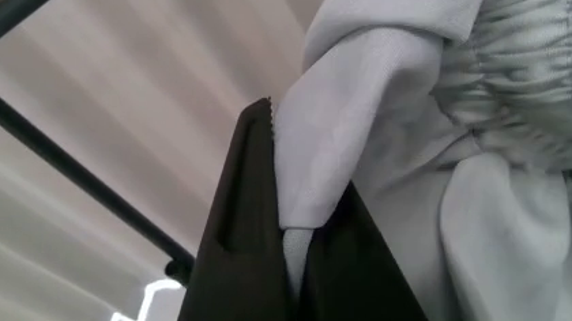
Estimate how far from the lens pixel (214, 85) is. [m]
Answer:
Close to 1.159 m.
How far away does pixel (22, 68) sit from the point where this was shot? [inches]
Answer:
The camera is 37.3 in from pixel (22, 68).
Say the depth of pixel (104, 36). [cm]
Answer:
Roughly 97.7 cm from the viewpoint.
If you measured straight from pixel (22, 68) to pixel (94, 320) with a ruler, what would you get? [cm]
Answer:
Somewhere around 94.9 cm.
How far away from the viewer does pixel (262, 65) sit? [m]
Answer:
That's 1.174 m.
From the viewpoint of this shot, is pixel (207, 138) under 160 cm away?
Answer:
yes
